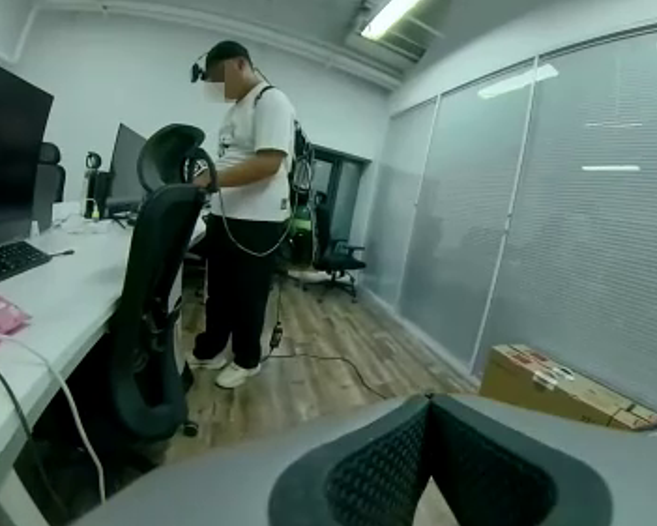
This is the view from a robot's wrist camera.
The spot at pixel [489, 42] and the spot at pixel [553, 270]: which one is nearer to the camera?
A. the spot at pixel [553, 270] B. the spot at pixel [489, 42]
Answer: A. the spot at pixel [553, 270]
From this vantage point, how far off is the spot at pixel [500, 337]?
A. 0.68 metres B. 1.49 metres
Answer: B. 1.49 metres
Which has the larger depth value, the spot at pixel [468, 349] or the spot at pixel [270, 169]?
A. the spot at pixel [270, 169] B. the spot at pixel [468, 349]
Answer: B. the spot at pixel [468, 349]
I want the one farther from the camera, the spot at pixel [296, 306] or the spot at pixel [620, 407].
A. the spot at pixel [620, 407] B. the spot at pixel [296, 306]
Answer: B. the spot at pixel [296, 306]
